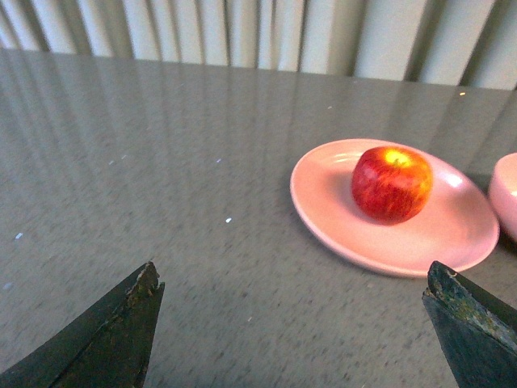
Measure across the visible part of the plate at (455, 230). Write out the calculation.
Physical size ~ 18.8 cm
Opposite edges: (291, 175), (495, 243)
Size in the image = sqrt((495 - 291)**2 + (243 - 175)**2) = 215 px
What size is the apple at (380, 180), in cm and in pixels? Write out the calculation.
Physical size ~ 6.8 cm
Opposite edges: (353, 171), (428, 196)
Size in the image = sqrt((428 - 353)**2 + (196 - 171)**2) = 79 px
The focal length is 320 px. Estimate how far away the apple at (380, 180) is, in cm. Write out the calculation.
Distance from the camera = focal length * physical size / size in the image = 320 * 6.8 / 79 = 27.5 cm
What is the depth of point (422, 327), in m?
0.241
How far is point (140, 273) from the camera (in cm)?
8.9
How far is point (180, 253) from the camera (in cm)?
28.5
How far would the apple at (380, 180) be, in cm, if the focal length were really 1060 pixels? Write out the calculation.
Distance from the camera = focal length * physical size / size in the image = 1060 * 6.8 / 79 = 91.2 cm
